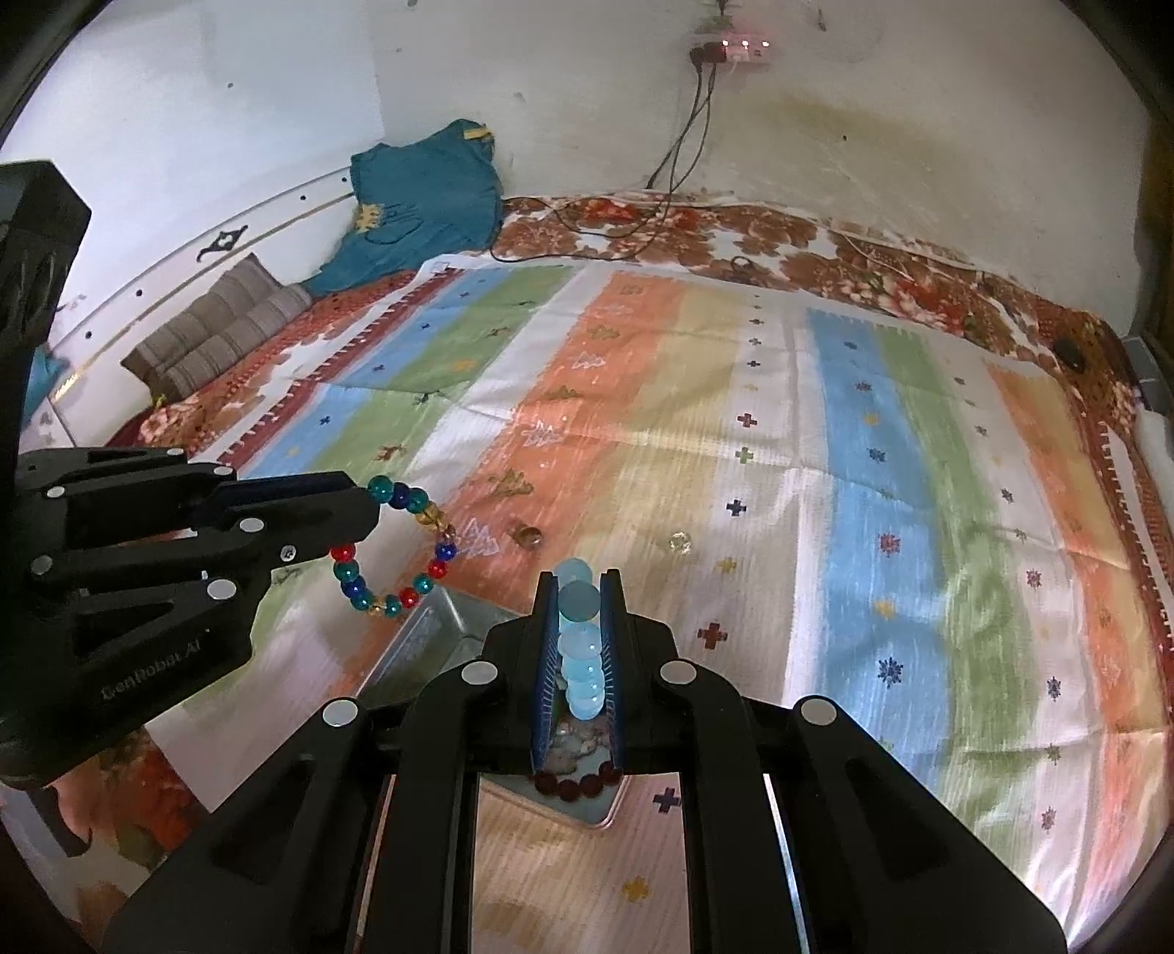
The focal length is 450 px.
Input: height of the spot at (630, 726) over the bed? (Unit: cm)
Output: 20.1 centimetres
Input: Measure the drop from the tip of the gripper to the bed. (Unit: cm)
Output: 16.0 centimetres
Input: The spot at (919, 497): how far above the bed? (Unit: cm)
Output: 0.0 centimetres
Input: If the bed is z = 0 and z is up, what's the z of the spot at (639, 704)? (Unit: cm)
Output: 19.9 centimetres
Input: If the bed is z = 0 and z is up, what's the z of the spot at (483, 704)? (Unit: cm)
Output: 20.2 centimetres
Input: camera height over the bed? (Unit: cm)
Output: 28.0 centimetres
